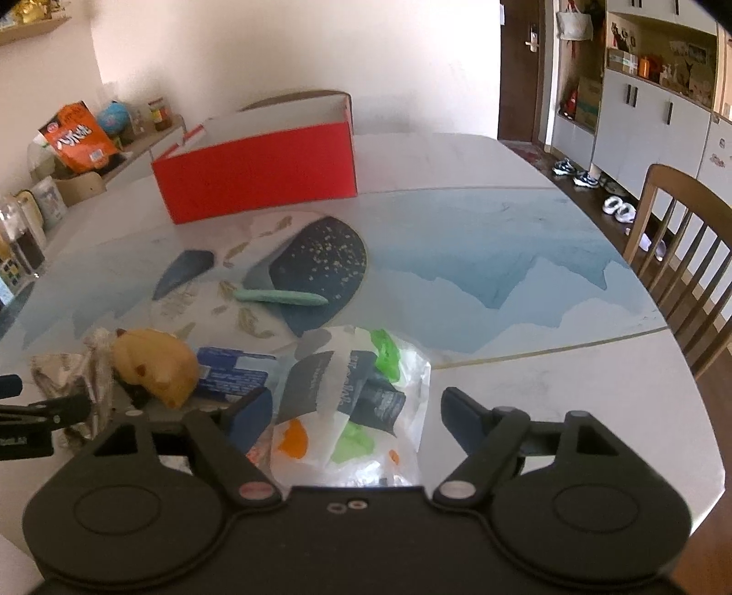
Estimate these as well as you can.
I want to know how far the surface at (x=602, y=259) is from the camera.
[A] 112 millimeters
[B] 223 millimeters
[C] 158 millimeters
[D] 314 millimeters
D
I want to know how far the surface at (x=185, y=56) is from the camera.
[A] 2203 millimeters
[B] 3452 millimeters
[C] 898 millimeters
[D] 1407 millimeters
C
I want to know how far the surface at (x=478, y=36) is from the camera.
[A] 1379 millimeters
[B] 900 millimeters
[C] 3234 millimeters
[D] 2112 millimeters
B
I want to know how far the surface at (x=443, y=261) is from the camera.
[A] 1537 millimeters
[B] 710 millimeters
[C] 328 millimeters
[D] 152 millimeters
C
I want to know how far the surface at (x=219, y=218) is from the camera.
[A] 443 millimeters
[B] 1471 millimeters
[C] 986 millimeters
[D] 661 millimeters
A
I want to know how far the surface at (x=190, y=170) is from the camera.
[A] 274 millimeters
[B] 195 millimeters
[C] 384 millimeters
C
